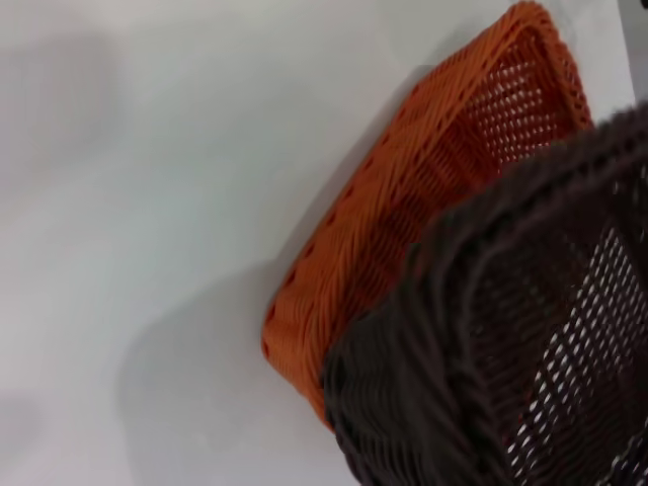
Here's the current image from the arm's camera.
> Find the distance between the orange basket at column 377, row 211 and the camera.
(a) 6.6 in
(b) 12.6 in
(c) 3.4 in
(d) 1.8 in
b
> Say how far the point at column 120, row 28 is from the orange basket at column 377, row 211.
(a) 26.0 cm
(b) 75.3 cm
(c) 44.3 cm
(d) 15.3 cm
d
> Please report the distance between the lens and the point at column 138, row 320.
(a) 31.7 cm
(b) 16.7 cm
a
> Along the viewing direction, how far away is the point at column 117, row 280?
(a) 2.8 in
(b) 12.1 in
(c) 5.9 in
b
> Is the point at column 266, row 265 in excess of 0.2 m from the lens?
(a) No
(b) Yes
b
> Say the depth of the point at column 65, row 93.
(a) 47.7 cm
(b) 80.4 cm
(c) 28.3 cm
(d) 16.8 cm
c
